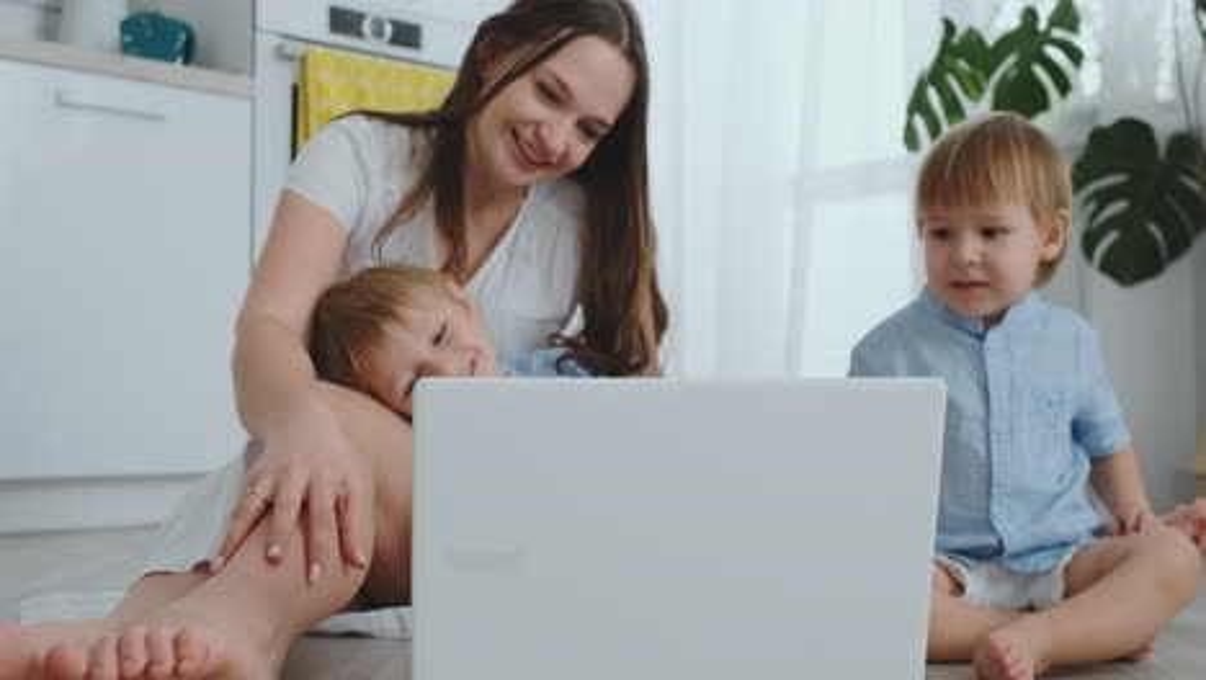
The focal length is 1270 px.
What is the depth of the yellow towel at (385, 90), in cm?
279.9
